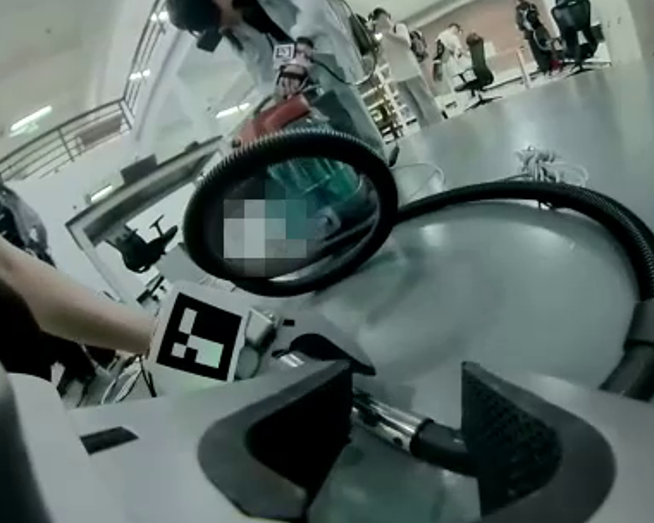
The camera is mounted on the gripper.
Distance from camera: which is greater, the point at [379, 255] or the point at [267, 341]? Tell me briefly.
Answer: It would be the point at [379, 255].
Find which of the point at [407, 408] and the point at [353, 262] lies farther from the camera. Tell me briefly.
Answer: The point at [353, 262], by depth.
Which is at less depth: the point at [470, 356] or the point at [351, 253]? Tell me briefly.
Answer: That would be the point at [470, 356].
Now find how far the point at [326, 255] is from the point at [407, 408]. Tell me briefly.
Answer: approx 44.8 centimeters
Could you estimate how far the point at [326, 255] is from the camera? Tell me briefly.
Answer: Maybe 66.3 centimeters.
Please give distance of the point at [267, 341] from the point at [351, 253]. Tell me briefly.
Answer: Somewhere around 33.0 centimeters.
